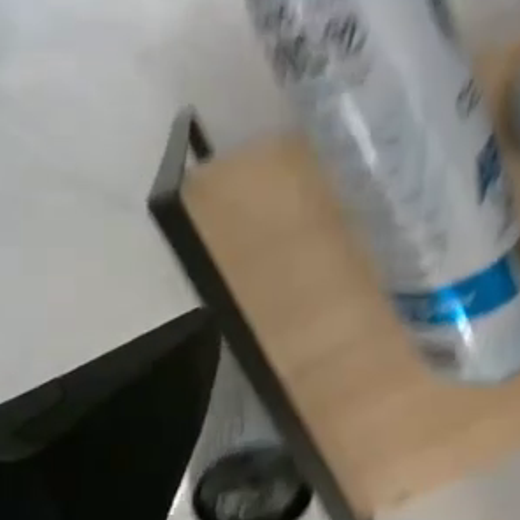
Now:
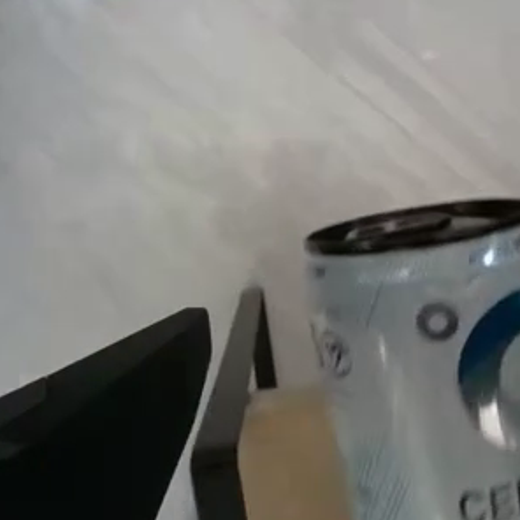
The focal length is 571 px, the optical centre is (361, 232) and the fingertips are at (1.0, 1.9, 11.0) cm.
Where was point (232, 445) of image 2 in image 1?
[179, 197]
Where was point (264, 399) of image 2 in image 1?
[204, 169]
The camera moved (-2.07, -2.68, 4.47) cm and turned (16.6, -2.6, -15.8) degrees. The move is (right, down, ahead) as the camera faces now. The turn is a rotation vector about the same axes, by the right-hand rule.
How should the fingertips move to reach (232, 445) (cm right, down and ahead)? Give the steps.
In image 1: (179, 197)
Lens distortion: small
Without the rotation = (179, 197) rotated by (-16.6, 2.6, 15.8) degrees = (199, 317)
Shift in y = 317 - 445 = -128 px
Pixels from centre = 317 - 232 = 85 px
Depth = (focal length * move down - pixels from centre * move ahead) / shift = (571 * (-2.68) - 85 * 4.47) / (-128) = (-1530.28 - 379.95) / (-128) = -1910.23 / (-128) = 14.9 cm
Right of the camera = (x - centre x) * depth / focal length = (232 - 361) * 14.9 / 571 = -3.4 cm
Down from the camera = (y - centre y) * depth / focal length = (445 - 232) * 14.9 / 571 = 5.6 cm
From the fingertips = (right, down, depth) - fingertips = (-3.4, 5.6, 14.9) - (1.0, 1.9, 11.0) = (-4.4, 3.7, 3.9) cm
Between the fingers? no
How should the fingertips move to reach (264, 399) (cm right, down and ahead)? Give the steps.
In image 1: (204, 169)
Lens distortion: small
Without the rotation = (204, 169) rotated by (-16.6, 2.6, 15.8) degrees = (232, 297)
Shift in y = 297 - 399 = -102 px
Pixels from centre = 297 - 232 = 65 px
Depth = (focal length * move down - pixels from centre * move ahead) / shift = (571 * (-2.68) - 65 * 4.47) / (-102) = (-1530.28 - 290.55) / (-102) = -1820.83 / (-102) = 17.9 cm
Right of the camera = (x - centre x) * depth / focal length = (264 - 361) * 17.9 / 571 = -3.0 cm
Down from the camera = (y - centre y) * depth / focal length = (399 - 232) * 17.9 / 571 = 5.2 cm
From the fingertips = (right, down, depth) - fingertips = (-3.0, 5.2, 17.9) - (1.0, 1.9, 11.0) = (-4.0, 3.3, 6.9) cm
Between the fingers? no
